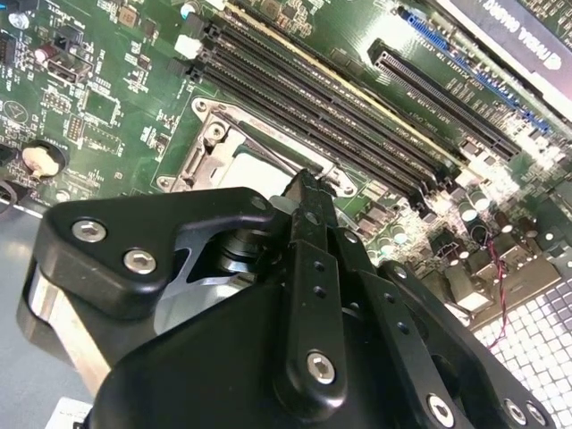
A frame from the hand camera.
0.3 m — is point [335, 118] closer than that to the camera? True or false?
true

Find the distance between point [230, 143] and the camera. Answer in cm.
approx. 18.4 cm

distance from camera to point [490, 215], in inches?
approx. 8.4 in

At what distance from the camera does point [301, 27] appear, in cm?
approx. 15.5 cm

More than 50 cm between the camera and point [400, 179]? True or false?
false

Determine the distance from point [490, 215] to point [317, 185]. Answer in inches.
approx. 4.9 in

